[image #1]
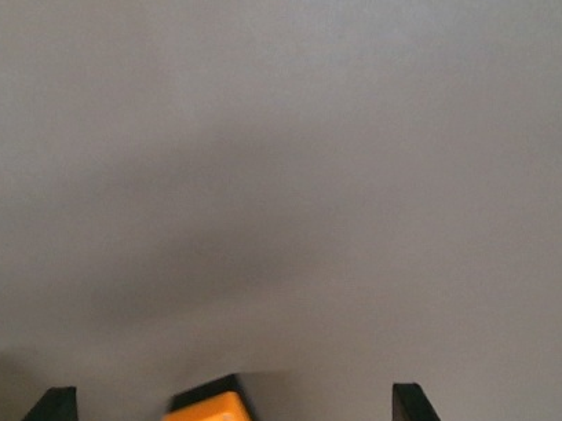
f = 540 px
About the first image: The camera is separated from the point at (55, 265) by 49.5 centimeters.
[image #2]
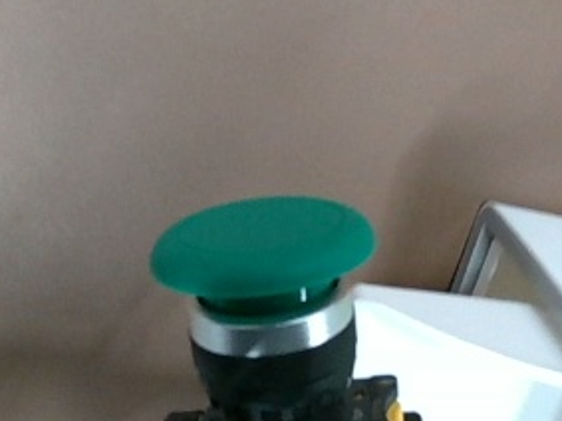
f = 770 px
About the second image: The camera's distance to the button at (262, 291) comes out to 12.7 centimeters.
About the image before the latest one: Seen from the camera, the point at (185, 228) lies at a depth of 48.4 centimeters.
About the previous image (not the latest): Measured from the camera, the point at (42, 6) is 43.6 centimeters away.
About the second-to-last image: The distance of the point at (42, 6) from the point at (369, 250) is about 35.2 centimeters.
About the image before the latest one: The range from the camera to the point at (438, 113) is 45.4 centimeters.
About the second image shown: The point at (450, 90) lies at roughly 38.6 centimeters from the camera.
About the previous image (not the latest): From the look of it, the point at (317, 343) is 51.2 centimeters from the camera.
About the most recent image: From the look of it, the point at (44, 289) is 42.3 centimeters from the camera.
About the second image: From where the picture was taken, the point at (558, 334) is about 32.2 centimeters away.
